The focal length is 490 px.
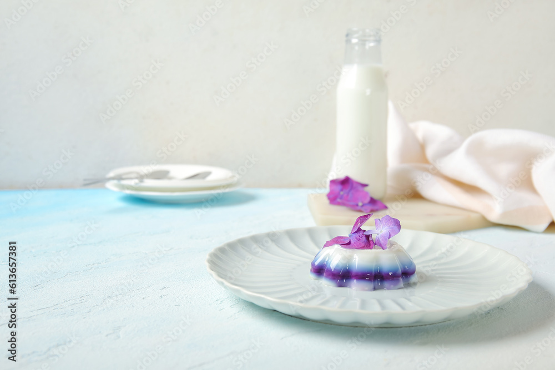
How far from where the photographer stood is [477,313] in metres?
0.41

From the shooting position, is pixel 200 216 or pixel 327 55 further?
pixel 327 55

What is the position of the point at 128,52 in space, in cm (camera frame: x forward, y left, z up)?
(115, 35, 31)

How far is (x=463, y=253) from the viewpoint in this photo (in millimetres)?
580

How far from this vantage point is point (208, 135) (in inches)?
47.4

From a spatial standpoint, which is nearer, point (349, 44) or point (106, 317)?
point (106, 317)

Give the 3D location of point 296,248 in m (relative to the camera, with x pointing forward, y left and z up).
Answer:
(0.61, -0.02, -0.08)

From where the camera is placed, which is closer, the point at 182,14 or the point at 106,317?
the point at 106,317

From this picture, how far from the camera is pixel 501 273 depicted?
508 mm

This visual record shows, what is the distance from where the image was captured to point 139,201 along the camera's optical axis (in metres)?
1.05

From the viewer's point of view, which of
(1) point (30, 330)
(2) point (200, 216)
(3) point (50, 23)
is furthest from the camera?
(3) point (50, 23)

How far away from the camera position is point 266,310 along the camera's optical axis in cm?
46

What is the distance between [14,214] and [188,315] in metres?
0.61

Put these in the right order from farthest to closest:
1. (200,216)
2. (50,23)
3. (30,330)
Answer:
(50,23) > (200,216) > (30,330)

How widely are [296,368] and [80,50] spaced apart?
1.01 metres

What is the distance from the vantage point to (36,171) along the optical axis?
1.17 m

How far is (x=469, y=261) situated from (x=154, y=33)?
0.90m

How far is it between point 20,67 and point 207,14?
0.45 m

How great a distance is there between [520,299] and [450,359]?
0.16 meters

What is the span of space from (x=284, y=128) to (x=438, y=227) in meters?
0.52

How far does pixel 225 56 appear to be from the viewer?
3.84ft

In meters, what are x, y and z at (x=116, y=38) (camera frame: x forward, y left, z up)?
(1.14, 0.38, 0.34)

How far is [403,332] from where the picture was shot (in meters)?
0.41
